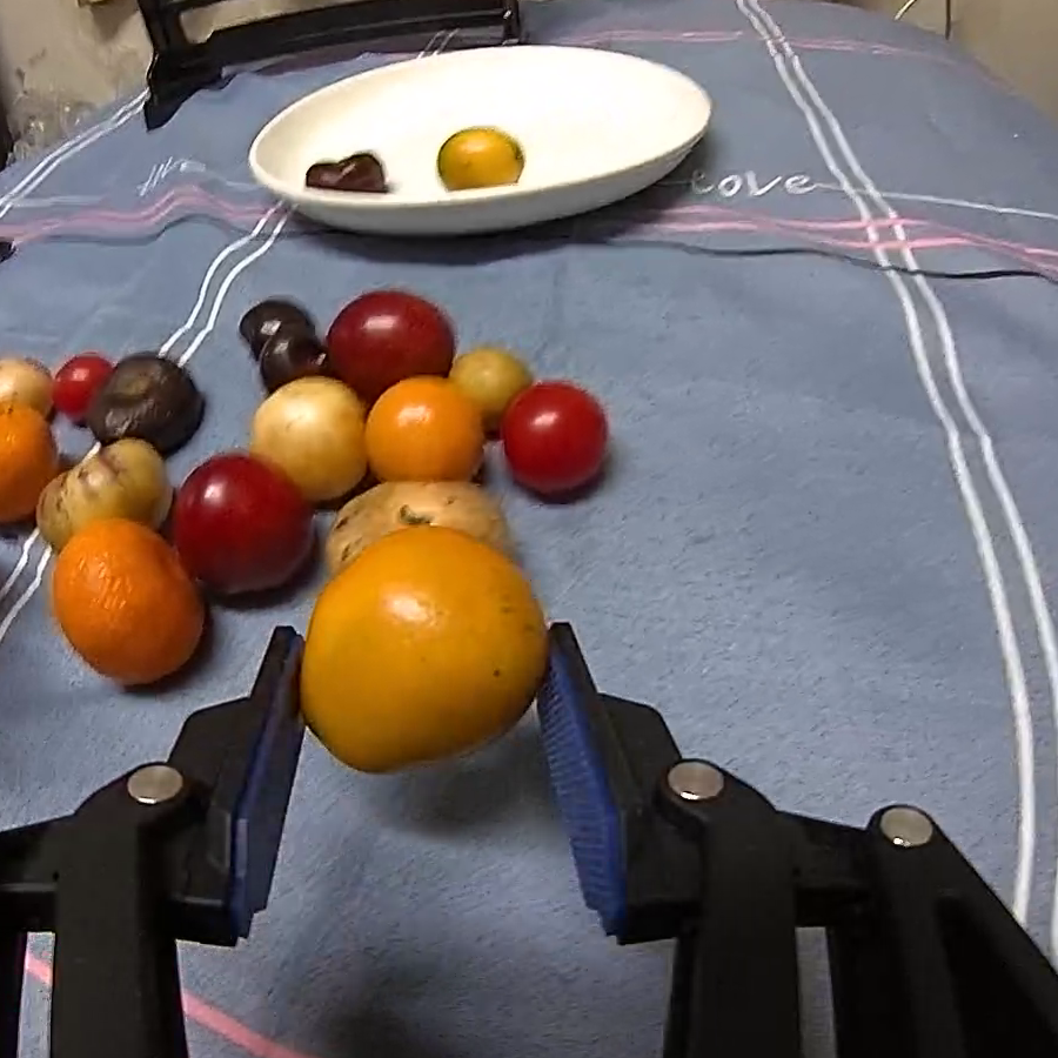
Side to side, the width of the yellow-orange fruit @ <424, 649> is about 3.8 centimeters.
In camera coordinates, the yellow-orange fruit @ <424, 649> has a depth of 9.9 centimeters.
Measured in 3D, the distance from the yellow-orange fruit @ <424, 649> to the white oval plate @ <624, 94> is 41.0 centimeters.
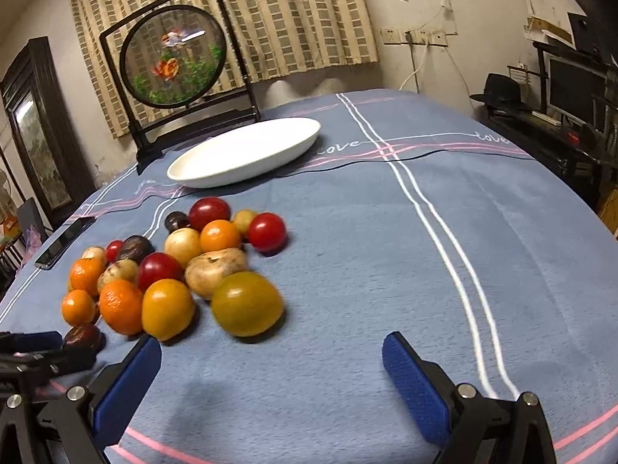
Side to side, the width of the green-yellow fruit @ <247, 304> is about 3.9 centimeters.
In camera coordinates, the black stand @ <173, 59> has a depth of 50.2 centimeters.
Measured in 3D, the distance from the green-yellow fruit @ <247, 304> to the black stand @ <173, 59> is 68.6 centimeters.
